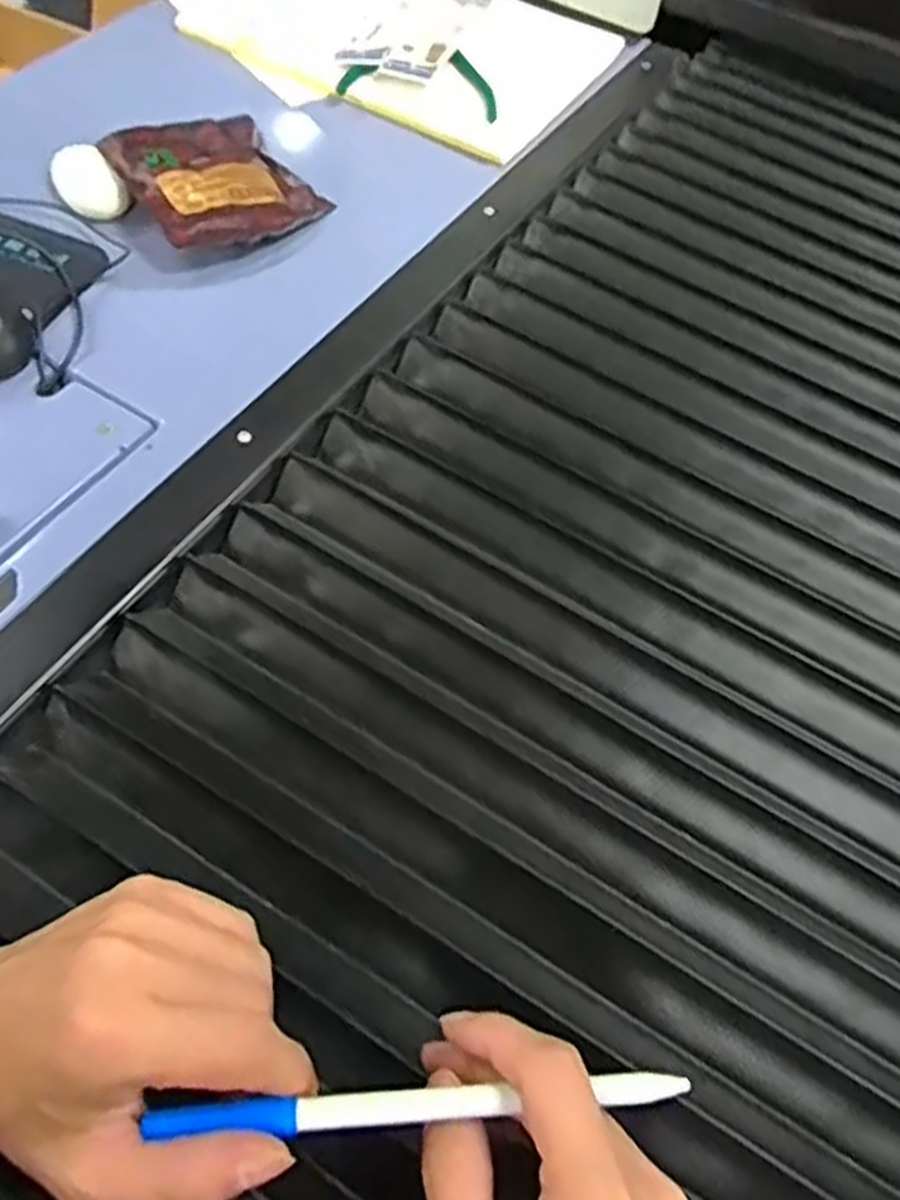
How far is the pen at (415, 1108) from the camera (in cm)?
28.0
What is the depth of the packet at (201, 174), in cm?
65.1
